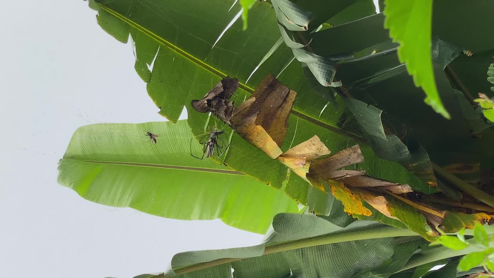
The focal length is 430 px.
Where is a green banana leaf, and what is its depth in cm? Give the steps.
Position in the image: (300, 251)
Edge pixels: (137, 276), (416, 243)
Size in pixels = √((416 - 137)² + (276 - 243)²) = 281 px
Physical size ≈ 116.0 cm
Depth = focal length · physical size / size in pixels = 430 · 116.0 / 281 = 177.5 cm
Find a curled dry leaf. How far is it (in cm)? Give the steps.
Position in the image: (265, 116)
Edge pixels: (256, 146), (275, 78)
Size in pixels = √((275 - 256)² + (146 - 78)²) = 71 px
Physical size ≈ 22.2 cm
Depth = focal length · physical size / size in pixels = 430 · 22.2 / 71 = 134.5 cm
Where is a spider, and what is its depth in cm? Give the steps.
Position in the image: (211, 144)
Edge pixels: (190, 151), (229, 143)
Size in pixels = √((229 - 190)² + (151 - 143)²) = 40 px
Physical size ≈ 13.2 cm
Depth = focal length · physical size / size in pixels = 430 · 13.2 / 40 = 141.9 cm
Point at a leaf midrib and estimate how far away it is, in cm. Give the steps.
Position in the image: (218, 72)
Edge pixels: (100, 4), (358, 141)
Size in pixels = √((358 - 100)² + (141 - 4)²) = 292 px
Physical size ≈ 100.1 cm
Depth = focal length · physical size / size in pixels = 430 · 100.1 / 292 = 147.4 cm
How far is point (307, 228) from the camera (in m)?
1.659
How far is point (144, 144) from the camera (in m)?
1.980
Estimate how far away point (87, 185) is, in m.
2.074
